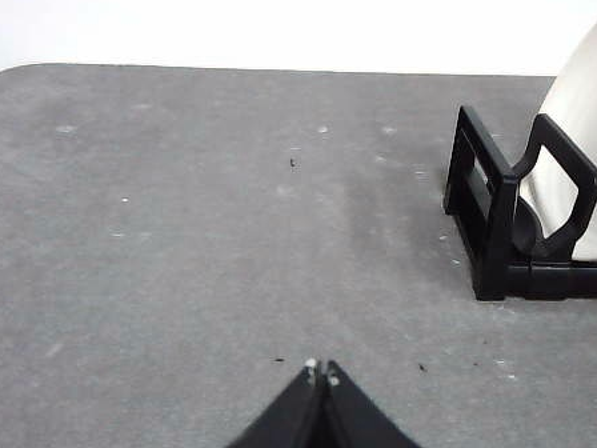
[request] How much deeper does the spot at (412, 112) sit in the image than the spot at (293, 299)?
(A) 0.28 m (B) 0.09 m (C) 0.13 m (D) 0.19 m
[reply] A
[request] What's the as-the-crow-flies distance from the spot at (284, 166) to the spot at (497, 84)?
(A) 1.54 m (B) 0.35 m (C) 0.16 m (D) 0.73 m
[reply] B
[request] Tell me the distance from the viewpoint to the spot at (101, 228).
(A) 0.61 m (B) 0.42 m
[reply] B
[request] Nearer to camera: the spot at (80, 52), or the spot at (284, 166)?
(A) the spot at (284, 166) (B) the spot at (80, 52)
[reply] A
